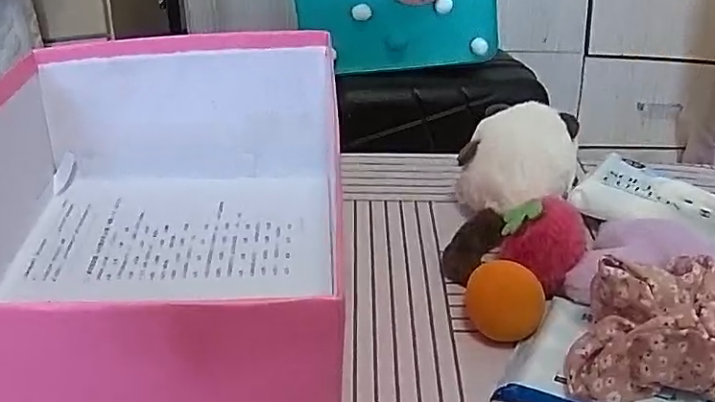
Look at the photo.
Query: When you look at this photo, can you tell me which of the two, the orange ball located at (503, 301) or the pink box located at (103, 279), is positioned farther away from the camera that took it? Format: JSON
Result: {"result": "pink box"}
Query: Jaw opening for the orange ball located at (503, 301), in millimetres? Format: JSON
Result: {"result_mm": 43}
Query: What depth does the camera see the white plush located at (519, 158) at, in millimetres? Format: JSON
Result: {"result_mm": 409}
